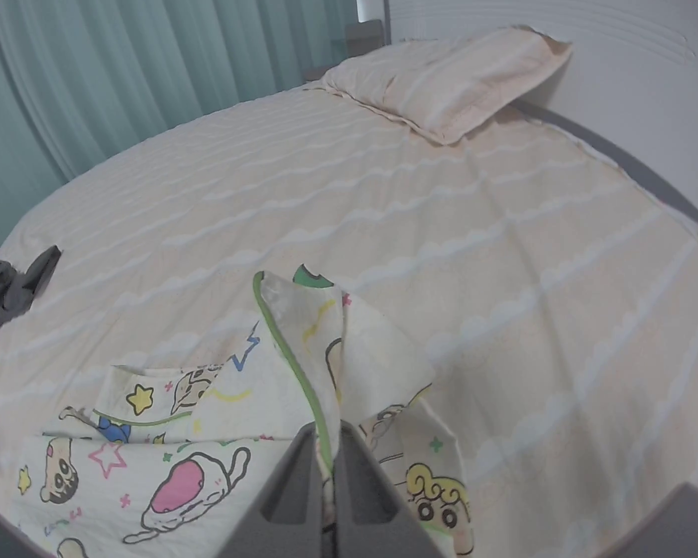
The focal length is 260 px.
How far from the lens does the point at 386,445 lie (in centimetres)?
12.4

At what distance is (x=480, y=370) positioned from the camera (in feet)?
0.504

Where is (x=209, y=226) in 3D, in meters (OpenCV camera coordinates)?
(-0.168, -0.066, 0.283)

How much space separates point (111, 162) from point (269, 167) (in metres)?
0.937

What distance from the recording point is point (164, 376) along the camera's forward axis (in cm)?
15.5

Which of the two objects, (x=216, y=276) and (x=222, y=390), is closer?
(x=222, y=390)

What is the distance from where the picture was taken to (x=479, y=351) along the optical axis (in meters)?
0.162

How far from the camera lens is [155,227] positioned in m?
0.304

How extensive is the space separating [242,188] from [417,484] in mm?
373

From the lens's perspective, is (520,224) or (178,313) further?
(520,224)

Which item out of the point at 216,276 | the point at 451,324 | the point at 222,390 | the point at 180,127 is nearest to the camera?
the point at 222,390

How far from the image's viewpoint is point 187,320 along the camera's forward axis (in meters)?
0.194

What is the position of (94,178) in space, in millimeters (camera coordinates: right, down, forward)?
(-890, -375, 625)

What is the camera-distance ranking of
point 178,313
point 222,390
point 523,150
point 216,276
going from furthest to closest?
point 523,150, point 216,276, point 178,313, point 222,390

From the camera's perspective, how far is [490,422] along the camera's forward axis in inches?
5.19

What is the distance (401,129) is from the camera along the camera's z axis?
429 mm

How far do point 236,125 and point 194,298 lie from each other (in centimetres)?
61.7

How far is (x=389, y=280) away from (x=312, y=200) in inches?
5.74

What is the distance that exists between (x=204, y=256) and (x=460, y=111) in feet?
1.537

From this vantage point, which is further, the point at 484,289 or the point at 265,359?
the point at 484,289

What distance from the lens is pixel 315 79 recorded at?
46.03 inches

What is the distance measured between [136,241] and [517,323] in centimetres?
44.6

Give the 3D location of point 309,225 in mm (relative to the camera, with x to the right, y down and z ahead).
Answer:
(-40, -55, 262)
